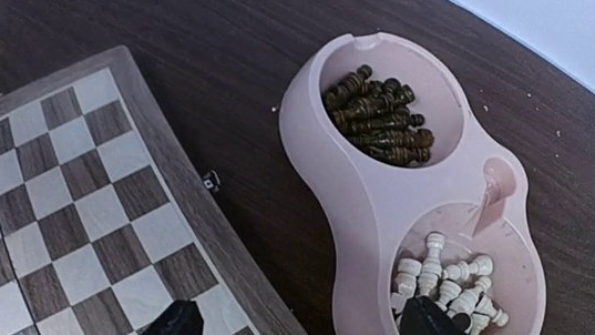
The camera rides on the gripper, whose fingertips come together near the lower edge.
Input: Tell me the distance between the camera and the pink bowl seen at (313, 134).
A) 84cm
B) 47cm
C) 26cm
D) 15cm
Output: C
